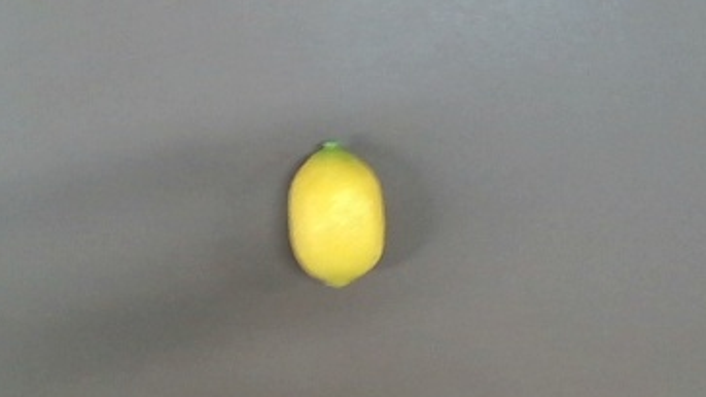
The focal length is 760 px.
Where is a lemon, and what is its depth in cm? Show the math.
Location: (335, 189)
Opposite edges: (336, 143), (336, 287)
Size in pixels = 287 - 143 = 144 px
Real size: about 9.3 cm
Distance = focal length * real size / size in pixels = 760 * 9.3 / 144 = 49.1 cm
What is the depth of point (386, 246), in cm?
52.3
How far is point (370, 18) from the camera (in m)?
0.494
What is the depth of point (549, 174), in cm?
51.0
